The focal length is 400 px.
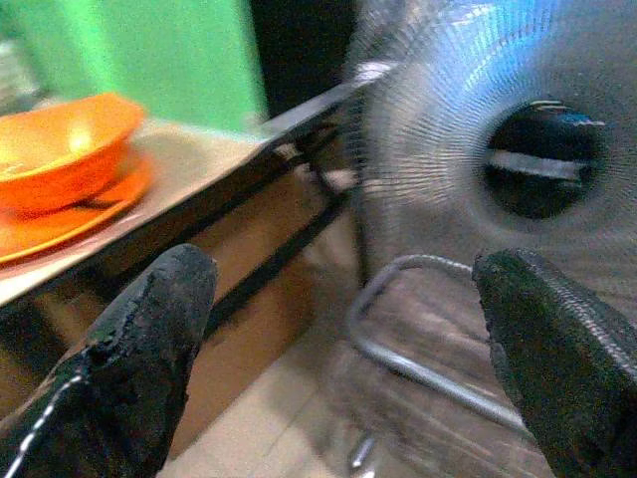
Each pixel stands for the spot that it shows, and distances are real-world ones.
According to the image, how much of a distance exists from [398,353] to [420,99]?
0.280 m

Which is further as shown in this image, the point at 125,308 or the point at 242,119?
the point at 242,119

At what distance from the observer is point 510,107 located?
1.066ft

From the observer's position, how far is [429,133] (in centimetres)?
37.6

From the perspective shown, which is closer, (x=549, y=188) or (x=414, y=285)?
(x=549, y=188)

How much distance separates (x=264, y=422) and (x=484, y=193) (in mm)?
695

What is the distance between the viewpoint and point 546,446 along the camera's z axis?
72mm

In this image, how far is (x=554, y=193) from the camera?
0.319 meters

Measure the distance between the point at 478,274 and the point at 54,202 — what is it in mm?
350

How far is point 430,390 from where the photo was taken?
0.429 meters

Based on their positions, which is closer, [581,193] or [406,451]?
[581,193]

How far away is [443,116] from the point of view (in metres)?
0.362

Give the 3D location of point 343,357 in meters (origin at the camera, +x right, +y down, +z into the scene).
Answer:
(0.033, 0.152, 0.506)

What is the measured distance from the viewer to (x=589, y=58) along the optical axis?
284mm

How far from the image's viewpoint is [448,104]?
357mm

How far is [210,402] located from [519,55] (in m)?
0.782

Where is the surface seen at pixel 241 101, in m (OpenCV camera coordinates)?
(-0.084, -0.147, 0.442)

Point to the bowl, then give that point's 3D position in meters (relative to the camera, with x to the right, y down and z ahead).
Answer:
(58,147), at (-0.269, -0.091, 0.416)
